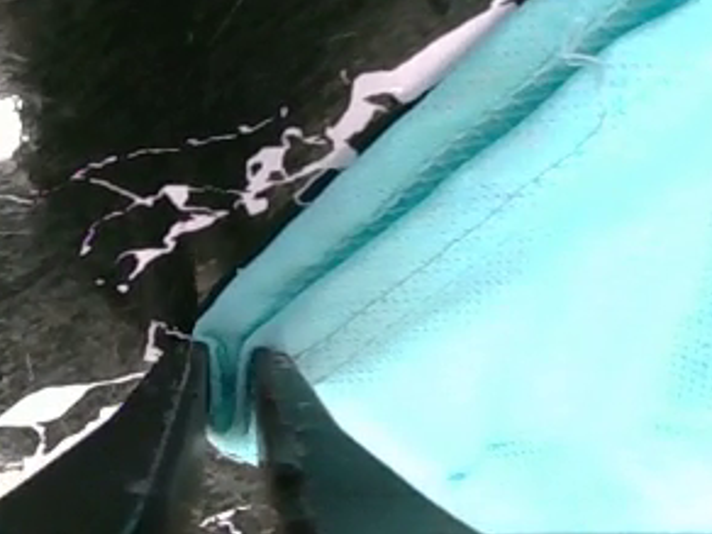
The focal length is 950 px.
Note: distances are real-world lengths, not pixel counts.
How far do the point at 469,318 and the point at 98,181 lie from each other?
60mm

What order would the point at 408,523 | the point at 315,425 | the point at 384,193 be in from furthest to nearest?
the point at 384,193 → the point at 315,425 → the point at 408,523

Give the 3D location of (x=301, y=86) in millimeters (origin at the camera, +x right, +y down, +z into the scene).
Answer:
(-7, -24, 126)

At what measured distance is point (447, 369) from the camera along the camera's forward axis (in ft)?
0.51

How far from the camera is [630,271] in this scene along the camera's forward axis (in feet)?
0.49

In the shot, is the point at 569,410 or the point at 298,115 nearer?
the point at 298,115

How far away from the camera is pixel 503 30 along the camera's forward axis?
0.417ft

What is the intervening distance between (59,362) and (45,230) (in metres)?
0.02

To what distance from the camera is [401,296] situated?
0.15 metres

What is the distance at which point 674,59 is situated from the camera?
0.427 ft

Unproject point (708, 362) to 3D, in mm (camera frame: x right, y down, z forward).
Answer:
(57, 16, 164)

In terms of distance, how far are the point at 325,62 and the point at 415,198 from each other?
0.080 ft

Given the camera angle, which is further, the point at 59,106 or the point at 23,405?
the point at 23,405

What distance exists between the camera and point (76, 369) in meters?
0.15

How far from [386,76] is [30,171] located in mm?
50

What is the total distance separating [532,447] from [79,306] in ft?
0.27

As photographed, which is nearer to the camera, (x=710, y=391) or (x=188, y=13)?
(x=188, y=13)

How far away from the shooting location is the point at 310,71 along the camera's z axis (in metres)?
0.12

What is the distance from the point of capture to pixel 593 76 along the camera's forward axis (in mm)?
130

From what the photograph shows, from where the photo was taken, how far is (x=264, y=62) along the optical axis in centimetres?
12.3

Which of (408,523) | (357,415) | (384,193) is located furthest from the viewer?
(357,415)

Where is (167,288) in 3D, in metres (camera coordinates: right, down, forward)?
(-0.028, 0.003, 0.140)

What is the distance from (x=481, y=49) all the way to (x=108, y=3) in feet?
0.16
